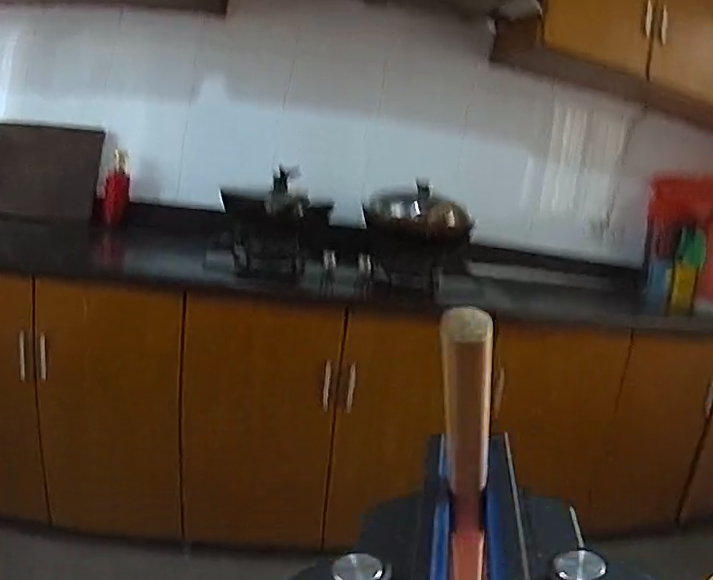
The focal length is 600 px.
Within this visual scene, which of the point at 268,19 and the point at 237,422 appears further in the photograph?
the point at 268,19

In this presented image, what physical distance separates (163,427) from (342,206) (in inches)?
35.78

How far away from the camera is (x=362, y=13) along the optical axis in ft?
5.910

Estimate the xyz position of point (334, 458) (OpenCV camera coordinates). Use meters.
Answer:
(-0.064, 0.422, 1.473)

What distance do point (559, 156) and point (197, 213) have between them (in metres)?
1.246

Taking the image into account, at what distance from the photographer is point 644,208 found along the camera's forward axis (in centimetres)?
208.0

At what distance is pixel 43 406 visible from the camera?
52.08 inches

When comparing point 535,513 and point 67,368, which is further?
point 67,368

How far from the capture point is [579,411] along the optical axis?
154.8 cm

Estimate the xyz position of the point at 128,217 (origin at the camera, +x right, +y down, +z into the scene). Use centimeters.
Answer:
(-73.0, -22.9, 179.0)

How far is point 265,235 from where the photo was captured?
1565mm

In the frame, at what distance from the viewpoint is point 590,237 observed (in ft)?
6.783

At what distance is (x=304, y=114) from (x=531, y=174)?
0.805 meters

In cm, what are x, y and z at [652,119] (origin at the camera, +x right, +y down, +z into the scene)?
(110.7, -67.0, 201.4)

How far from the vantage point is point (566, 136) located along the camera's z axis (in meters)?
1.980

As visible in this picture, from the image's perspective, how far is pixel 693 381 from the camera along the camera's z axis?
159.0cm

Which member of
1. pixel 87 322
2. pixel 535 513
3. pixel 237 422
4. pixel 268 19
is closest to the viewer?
pixel 535 513

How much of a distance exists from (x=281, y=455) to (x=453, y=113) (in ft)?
3.960

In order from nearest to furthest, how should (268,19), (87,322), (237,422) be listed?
(87,322) → (237,422) → (268,19)

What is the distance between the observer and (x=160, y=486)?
141.5cm

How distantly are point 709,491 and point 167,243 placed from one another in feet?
6.290

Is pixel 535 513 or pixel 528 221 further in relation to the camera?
pixel 528 221

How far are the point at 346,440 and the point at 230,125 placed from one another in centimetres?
102.6
